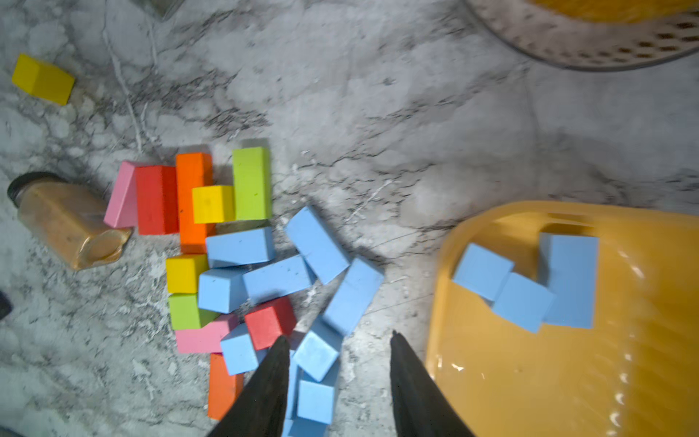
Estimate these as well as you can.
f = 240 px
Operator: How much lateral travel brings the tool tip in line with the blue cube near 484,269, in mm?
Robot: right: 98 millimeters
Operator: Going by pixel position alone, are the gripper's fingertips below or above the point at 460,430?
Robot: above
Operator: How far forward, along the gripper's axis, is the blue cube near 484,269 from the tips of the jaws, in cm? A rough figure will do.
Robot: 7 centimeters
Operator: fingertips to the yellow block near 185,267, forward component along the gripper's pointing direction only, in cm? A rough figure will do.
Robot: 11 centimeters
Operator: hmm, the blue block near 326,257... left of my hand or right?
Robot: left
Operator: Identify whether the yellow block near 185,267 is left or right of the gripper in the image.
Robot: left
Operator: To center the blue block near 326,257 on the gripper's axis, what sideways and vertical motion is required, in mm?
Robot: left: 14 millimeters, down: 39 millimeters
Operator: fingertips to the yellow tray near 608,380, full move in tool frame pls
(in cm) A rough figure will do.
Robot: right: 20 centimeters, down: 10 centimeters, forward: 5 centimeters
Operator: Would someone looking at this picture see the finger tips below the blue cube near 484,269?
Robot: yes
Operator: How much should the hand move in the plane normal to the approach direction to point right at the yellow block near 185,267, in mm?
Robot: left: 142 millimeters, down: 52 millimeters
